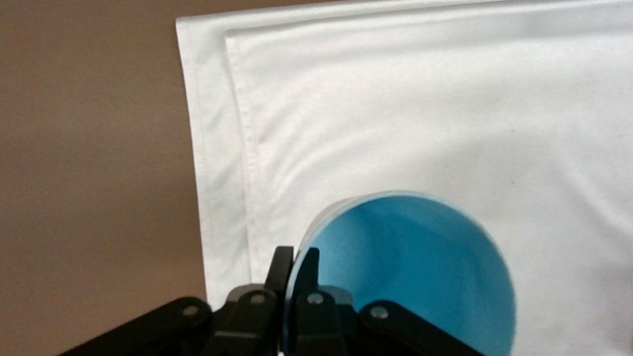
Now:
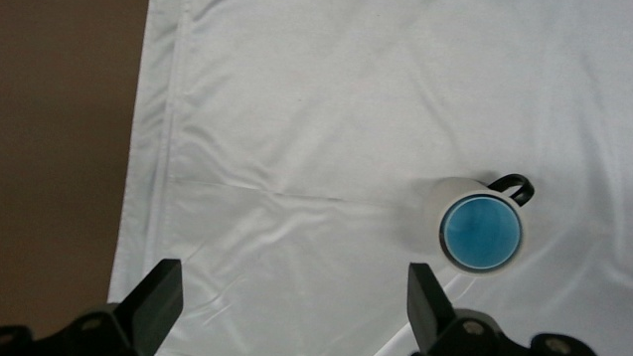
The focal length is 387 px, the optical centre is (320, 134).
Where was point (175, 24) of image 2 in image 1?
[243, 211]
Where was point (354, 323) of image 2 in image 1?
out of view
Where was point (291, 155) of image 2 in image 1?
hidden
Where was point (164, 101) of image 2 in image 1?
hidden
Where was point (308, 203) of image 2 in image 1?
out of view
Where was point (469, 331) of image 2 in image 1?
on the gripper
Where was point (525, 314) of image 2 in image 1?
out of view
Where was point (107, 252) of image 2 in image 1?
out of view
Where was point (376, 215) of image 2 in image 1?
out of view
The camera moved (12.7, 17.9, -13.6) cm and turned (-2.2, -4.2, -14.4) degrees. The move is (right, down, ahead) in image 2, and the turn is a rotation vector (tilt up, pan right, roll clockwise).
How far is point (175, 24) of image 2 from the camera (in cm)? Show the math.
In image 1: (243, 211)
Lens distortion: small
Without the rotation = (243, 211) rotated by (2.2, 4.2, 14.4) degrees = (258, 177)
Parallax in y = 177 - 24 = 153 px
Pixels from centre = 177 - 134 = 43 px
Depth = (focal length * move down - pixels from centre * move ahead) / parallax = (387 * 17.9 - 43 * (-13.6)) / 153 = (6927.3 - (-584.8)) / 153 = 7512.1 / 153 = 49.1 cm
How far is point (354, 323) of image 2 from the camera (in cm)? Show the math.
In image 1: out of view, so can't triangulate
Depth by eye ≈ 50.5 cm
